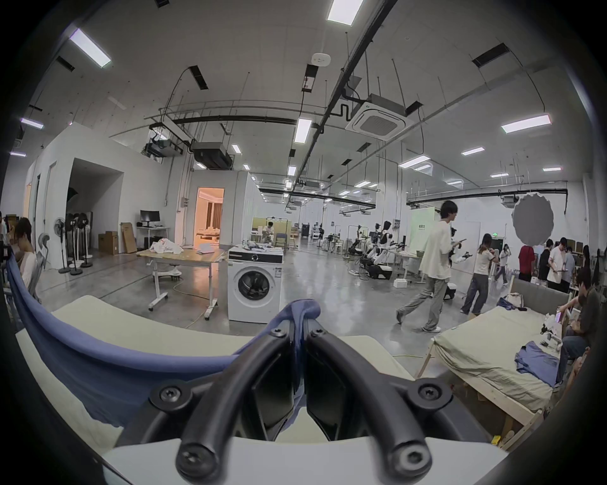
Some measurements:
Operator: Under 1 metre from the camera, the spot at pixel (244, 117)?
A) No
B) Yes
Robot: A
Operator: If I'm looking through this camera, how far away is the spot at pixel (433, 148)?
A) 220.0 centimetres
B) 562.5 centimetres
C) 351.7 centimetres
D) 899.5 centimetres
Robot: B
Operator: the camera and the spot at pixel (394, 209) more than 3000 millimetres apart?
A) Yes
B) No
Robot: A
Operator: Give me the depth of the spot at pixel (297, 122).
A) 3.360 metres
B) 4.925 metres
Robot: A
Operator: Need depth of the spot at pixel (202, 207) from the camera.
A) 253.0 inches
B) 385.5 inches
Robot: A
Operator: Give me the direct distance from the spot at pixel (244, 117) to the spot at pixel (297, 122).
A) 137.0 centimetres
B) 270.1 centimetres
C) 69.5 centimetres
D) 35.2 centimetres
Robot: A
